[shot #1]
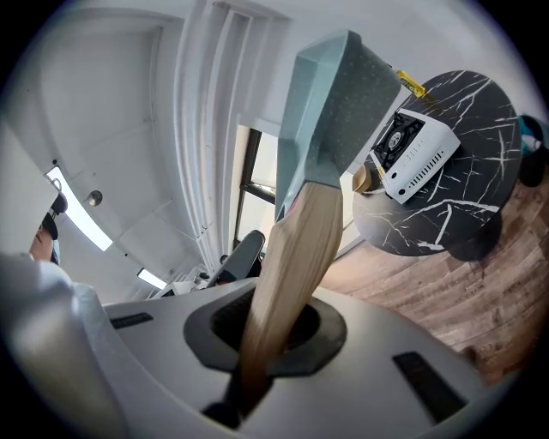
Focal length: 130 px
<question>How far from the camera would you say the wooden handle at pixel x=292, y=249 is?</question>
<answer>I'd estimate 2.3 inches.</answer>
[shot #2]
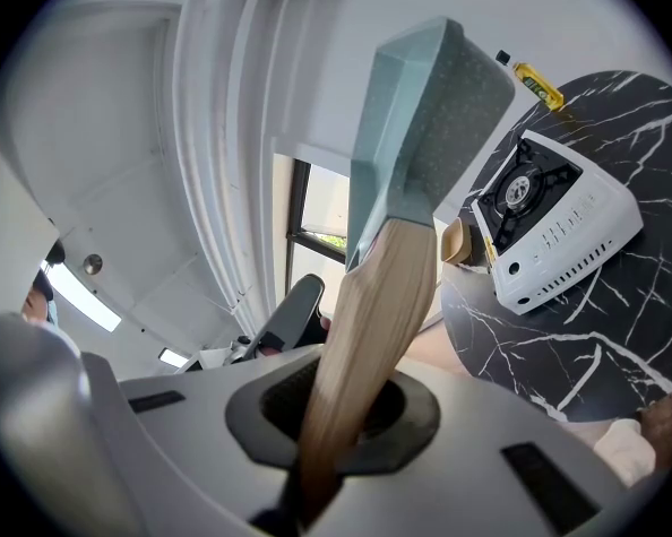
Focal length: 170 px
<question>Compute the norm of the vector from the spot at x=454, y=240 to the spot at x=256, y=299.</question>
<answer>Roughly 103.8 inches in a straight line.</answer>
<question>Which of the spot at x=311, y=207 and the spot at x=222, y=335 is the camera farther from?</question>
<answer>Probably the spot at x=222, y=335.</answer>
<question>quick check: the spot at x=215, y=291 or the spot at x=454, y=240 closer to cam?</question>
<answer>The spot at x=454, y=240 is nearer the lens.</answer>
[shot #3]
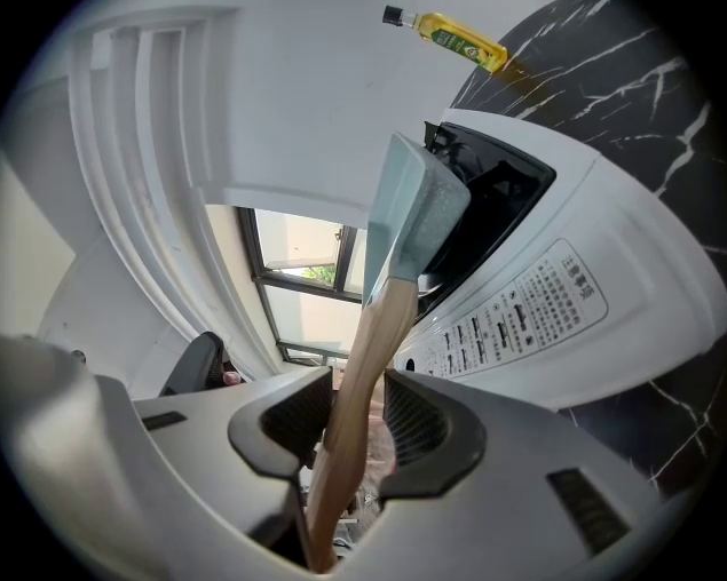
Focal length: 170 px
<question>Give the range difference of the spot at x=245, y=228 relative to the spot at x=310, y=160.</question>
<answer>Estimated 21.6 inches.</answer>
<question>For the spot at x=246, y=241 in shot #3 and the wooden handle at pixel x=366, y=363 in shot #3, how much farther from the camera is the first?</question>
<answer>The spot at x=246, y=241 in shot #3 is farther by 48.9 inches.</answer>
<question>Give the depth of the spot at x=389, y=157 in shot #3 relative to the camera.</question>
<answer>6.7 inches, roughly.</answer>
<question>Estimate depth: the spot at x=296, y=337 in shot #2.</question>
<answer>Approximately 5.4 inches.</answer>
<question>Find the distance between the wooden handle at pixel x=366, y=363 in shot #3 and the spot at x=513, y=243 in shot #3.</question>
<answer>Just about 4.4 inches.</answer>
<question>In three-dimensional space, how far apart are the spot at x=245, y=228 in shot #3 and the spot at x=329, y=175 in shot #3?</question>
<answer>Close to 38.0 inches.</answer>
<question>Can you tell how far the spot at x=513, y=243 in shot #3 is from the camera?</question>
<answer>3.0 inches or so.</answer>
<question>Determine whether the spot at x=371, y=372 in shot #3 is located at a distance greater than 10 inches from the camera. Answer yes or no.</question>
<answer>no</answer>
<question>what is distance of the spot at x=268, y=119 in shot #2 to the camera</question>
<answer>The camera is 34.5 inches from the spot at x=268, y=119 in shot #2.</answer>
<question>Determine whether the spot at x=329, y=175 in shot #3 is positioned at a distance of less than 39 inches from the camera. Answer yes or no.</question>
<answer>yes</answer>
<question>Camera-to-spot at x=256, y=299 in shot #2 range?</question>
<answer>The depth is 98.5 inches.</answer>
